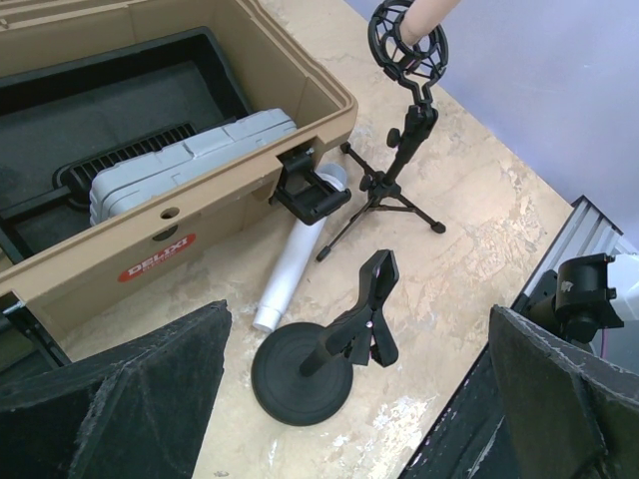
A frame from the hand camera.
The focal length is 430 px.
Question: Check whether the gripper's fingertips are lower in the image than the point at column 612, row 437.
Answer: No

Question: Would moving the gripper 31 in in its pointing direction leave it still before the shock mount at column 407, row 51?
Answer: No

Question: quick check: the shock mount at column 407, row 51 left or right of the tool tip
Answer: Right

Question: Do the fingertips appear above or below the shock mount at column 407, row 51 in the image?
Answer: Below

